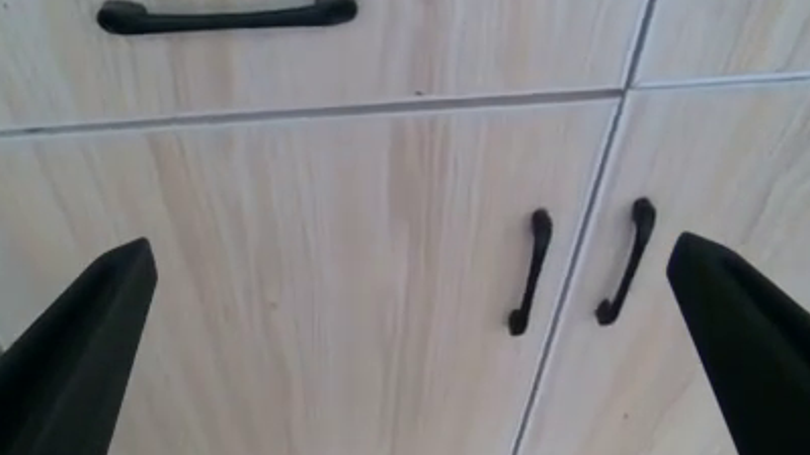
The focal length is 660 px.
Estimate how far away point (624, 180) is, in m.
0.471
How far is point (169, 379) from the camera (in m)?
0.611
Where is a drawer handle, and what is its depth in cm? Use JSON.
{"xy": [225, 13], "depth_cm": 33.9}
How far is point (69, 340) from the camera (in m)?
0.094
